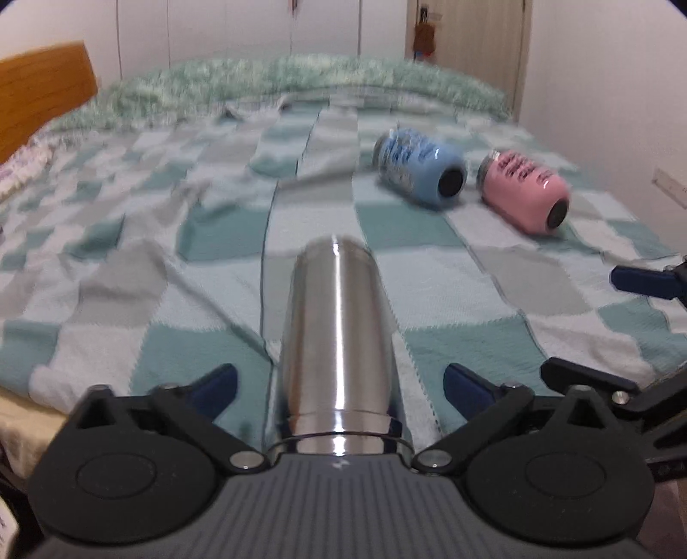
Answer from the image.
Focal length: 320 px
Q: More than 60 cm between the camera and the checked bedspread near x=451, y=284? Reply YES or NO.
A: NO.
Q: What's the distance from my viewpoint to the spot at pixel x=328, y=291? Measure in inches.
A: 6.2 in.
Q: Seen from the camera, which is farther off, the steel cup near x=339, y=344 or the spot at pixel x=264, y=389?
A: The spot at pixel x=264, y=389.
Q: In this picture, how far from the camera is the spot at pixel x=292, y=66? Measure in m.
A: 0.855 m.
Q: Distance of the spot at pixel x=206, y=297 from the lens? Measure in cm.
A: 23.9 cm.
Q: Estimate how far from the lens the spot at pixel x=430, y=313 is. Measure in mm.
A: 239 mm.
